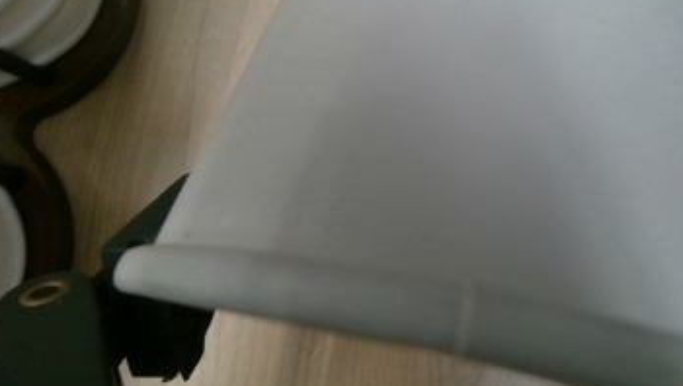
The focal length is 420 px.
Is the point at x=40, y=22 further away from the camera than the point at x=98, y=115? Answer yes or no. no
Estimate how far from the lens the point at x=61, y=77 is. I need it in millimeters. 157 mm
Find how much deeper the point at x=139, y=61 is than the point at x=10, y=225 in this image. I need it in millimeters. 26 mm
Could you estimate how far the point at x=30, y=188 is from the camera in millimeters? 153 mm
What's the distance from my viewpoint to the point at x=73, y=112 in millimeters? 167 mm
